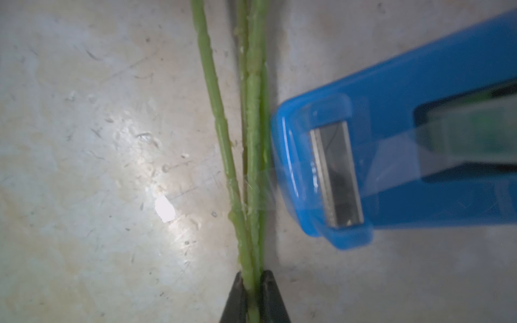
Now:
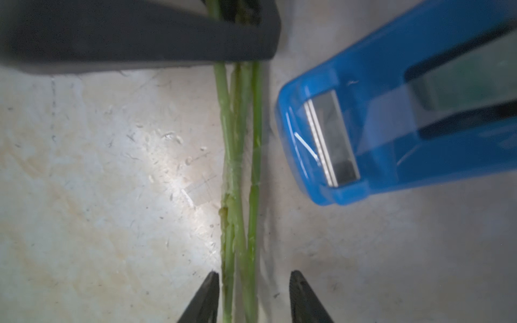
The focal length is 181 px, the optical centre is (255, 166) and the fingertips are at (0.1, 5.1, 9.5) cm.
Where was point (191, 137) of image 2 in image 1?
[171, 141]
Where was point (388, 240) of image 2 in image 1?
[371, 269]
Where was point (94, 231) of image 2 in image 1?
[39, 239]
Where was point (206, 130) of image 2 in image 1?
[190, 135]
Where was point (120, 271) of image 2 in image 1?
[69, 287]
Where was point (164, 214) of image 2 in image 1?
[132, 225]
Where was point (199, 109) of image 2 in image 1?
[184, 111]
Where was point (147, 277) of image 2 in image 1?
[104, 296]
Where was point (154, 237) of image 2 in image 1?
[116, 250]
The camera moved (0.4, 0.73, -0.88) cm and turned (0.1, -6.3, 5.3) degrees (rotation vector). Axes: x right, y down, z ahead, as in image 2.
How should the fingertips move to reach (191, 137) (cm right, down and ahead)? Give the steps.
Same point in image 1: (171, 141)
Lens distortion: small
Corrected for the turn = (171, 141) rotated by (-0.1, 6.3, -5.3) degrees = (192, 149)
Shift in y = 149 - 137 = 12 px
Pixels from centre = 149 - 166 = -17 px
Depth = (focal length * move down - pixels from centre * move ahead) / shift = (181 * 0.73 - (-17) * (-0.88)) / 12 = (132.13 - 14.96) / 12 = 117.17 / 12 = 9.8 cm
Right of the camera = (x - centre x) * depth / focal length = (191 - 255) * 9.8 / 181 = -3.5 cm
Down from the camera = (y - centre y) * depth / focal length = (137 - 166) * 9.8 / 181 = -1.6 cm
From the fingertips = (right, down, depth) - fingertips = (-3.5, -1.6, 9.8) - (0.1, 5.1, 9.5) = (-3.6, -6.7, 0.3) cm
If I closed now, would that point be between the fingertips? no
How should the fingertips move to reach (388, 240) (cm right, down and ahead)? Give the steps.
Same point in image 1: (371, 269)
Lens distortion: small
Corrected for the turn = (371, 269) rotated by (-0.1, 6.3, -5.3) degrees = (412, 265)
Shift in y = 265 - 240 = 25 px
Pixels from centre = 265 - 166 = 99 px
Depth = (focal length * move down - pixels from centre * move ahead) / shift = (181 * 0.73 - 99 * (-0.88)) / 25 = (132.13 - (-87.12)) / 25 = 219.25 / 25 = 8.8 cm
Right of the camera: about 6.4 cm
Down from the camera: about 3.3 cm
From the fingertips = (right, down, depth) - fingertips = (6.4, 3.3, 8.8) - (0.1, 5.1, 9.5) = (6.3, -1.8, -0.7) cm
If I closed now, would that point be between the fingertips? no
